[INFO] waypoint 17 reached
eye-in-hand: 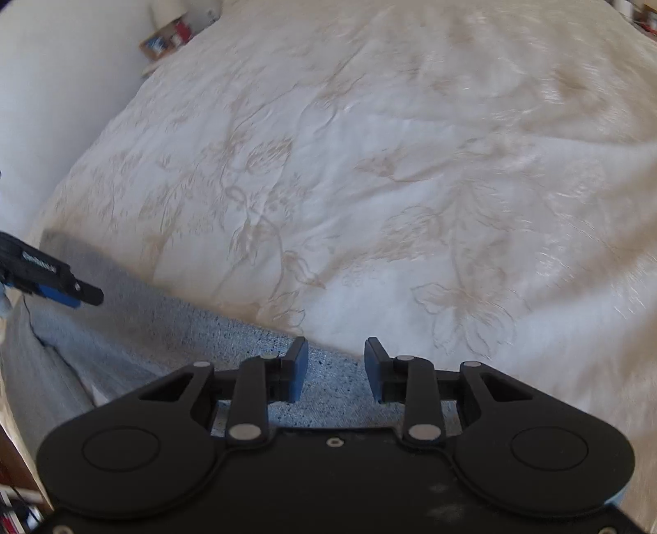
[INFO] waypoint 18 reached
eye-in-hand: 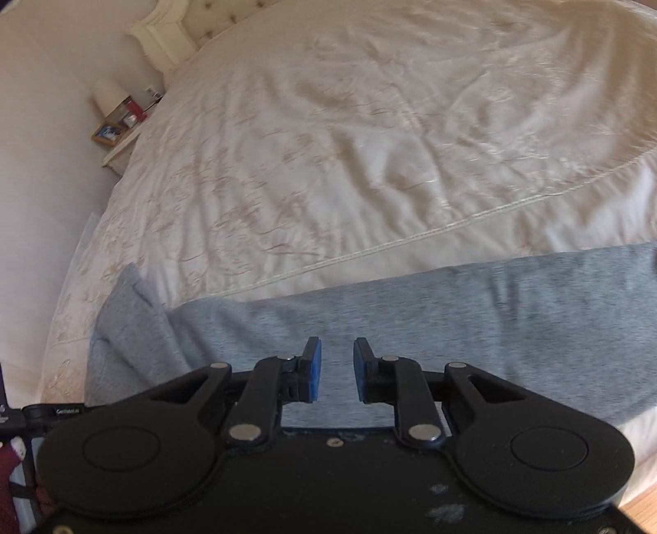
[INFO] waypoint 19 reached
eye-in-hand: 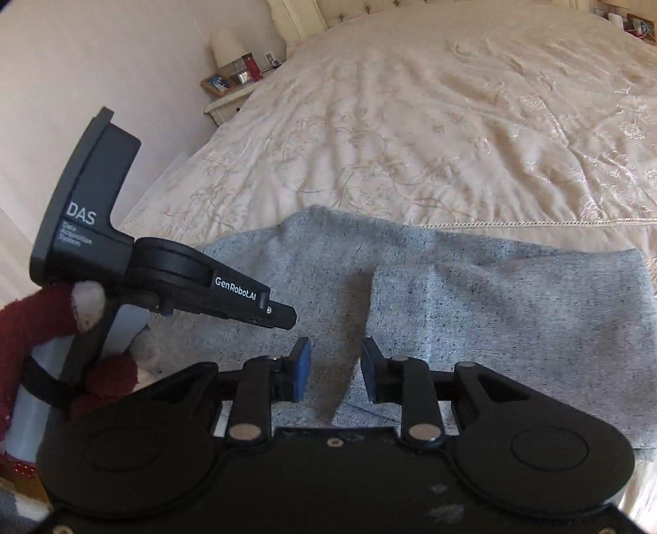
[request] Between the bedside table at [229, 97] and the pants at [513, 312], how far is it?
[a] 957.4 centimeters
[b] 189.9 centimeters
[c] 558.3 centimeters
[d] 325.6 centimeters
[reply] b
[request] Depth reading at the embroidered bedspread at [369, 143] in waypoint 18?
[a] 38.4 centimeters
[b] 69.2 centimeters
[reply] a
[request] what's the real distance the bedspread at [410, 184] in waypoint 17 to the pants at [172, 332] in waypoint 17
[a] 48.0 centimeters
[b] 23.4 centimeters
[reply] b
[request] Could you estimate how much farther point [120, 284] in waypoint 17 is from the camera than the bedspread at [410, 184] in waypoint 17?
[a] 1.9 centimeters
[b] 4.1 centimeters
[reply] b
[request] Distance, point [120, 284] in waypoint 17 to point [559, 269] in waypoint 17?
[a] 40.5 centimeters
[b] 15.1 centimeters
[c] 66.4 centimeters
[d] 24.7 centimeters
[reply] a
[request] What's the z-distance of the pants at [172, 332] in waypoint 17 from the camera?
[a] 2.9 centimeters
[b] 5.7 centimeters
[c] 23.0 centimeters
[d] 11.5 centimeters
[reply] c
